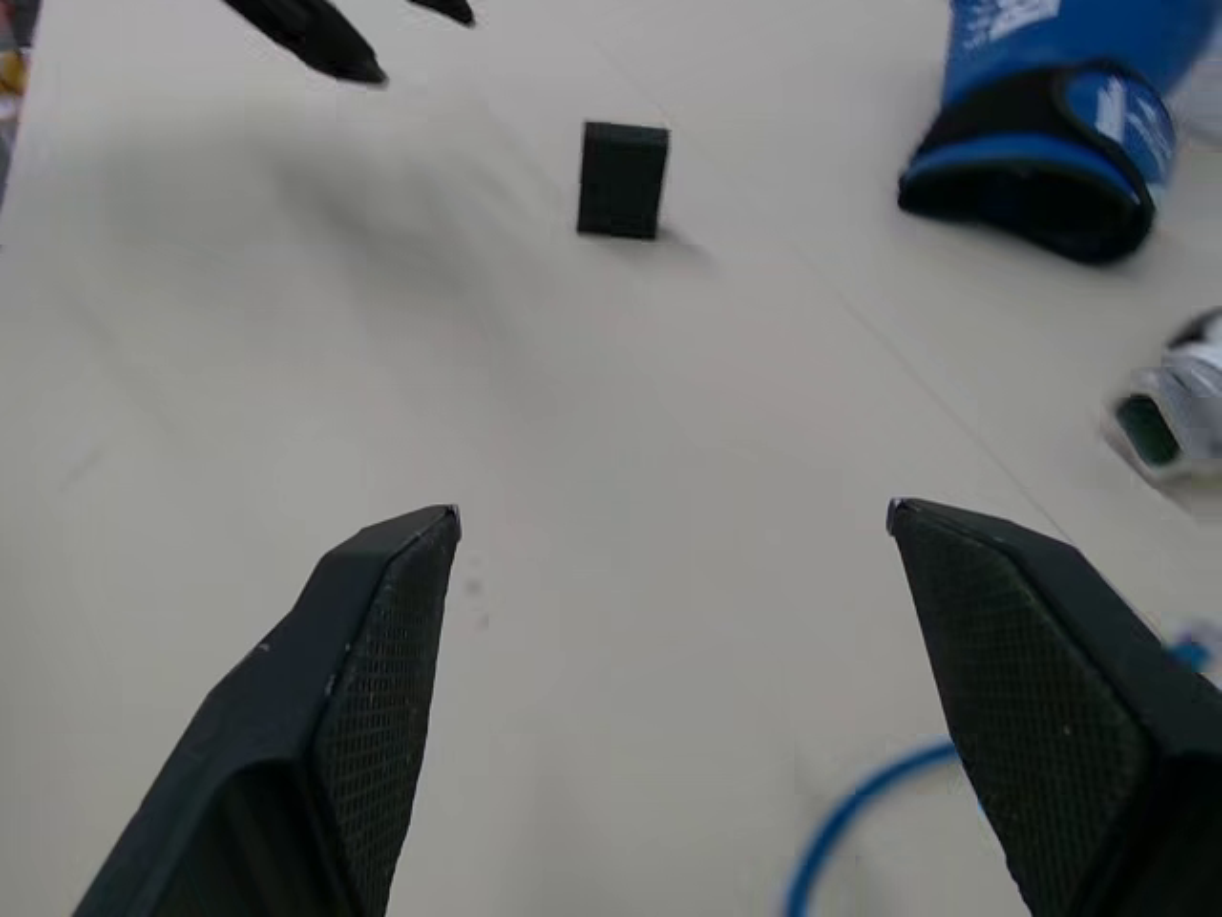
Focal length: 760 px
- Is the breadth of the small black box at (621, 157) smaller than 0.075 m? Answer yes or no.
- Yes
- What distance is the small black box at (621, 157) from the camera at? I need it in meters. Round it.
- Estimated at 0.35 m.
